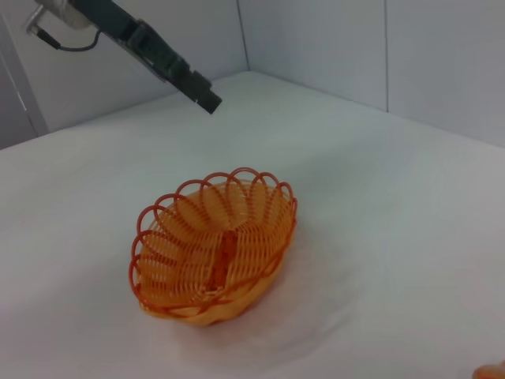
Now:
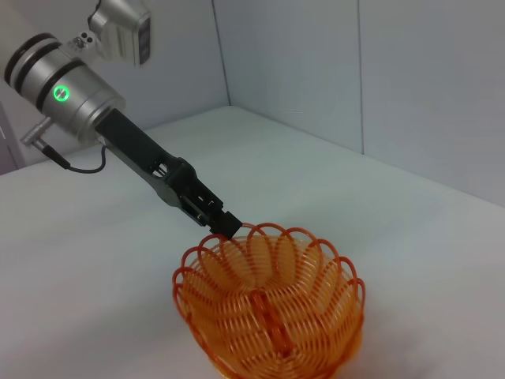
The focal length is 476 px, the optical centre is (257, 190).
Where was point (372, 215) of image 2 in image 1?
[397, 167]
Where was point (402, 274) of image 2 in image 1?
[430, 220]
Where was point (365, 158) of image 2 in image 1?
[388, 115]
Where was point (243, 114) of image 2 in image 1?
[261, 78]
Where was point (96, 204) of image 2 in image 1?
[120, 166]
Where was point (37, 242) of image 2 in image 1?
[65, 201]
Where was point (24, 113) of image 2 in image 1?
[45, 79]
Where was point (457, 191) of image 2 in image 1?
[483, 143]
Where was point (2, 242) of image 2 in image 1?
[31, 202]
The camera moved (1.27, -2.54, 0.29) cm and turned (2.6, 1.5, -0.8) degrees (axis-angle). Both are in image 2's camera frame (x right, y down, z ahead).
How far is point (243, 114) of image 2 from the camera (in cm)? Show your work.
Same point in image 1: (261, 78)
Lens distortion: small
Corrected for the turn = (261, 78) rotated by (-2.6, -1.5, 0.8) degrees = (250, 101)
Parallax in y = 101 - 114 = -13 px
Pixels from centre = 101 - 190 = -89 px
Depth = (focal length * move down - pixels from centre * move ahead) / parallax = (476 * (-2.54) - (-89) * 0.29) / (-13) = (-1209.04 - (-25.81)) / (-13) = -1183.23 / (-13) = 91.0 cm
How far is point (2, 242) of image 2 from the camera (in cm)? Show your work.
Same point in image 1: (31, 202)
Lens distortion: small
Corrected for the turn = (31, 202) rotated by (-2.6, -1.5, 0.8) degrees = (15, 221)
Parallax in y = 221 - 242 = -21 px
Pixels from centre = 221 - 190 = 31 px
Depth = (focal length * move down - pixels from centre * move ahead) / parallax = (476 * (-2.54) - 31 * 0.29) / (-21) = (-1209.04 - 8.99) / (-21) = -1218.03 / (-21) = 58.0 cm
